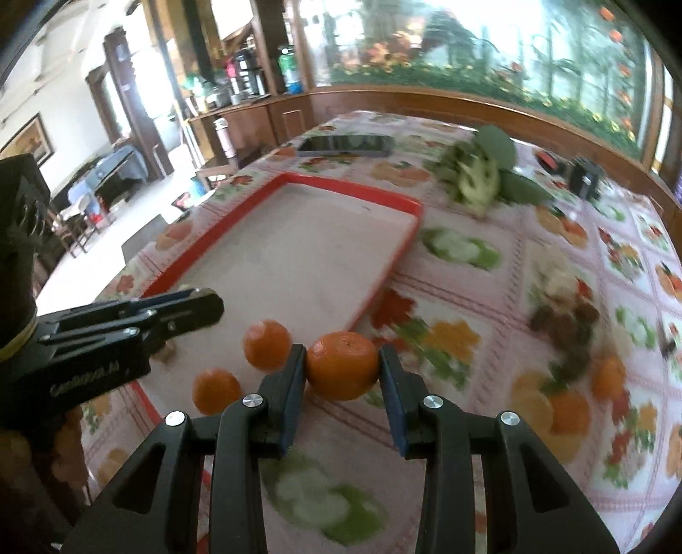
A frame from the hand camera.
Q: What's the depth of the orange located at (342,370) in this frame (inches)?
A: Around 4.0 in
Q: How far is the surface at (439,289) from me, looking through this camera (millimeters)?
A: Around 210 mm
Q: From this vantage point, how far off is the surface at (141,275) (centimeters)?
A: Around 27.6 cm
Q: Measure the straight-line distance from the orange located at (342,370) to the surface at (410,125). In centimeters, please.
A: Around 53.5 cm
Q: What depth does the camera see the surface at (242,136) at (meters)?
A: Around 1.368 m
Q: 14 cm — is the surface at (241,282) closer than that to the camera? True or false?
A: False
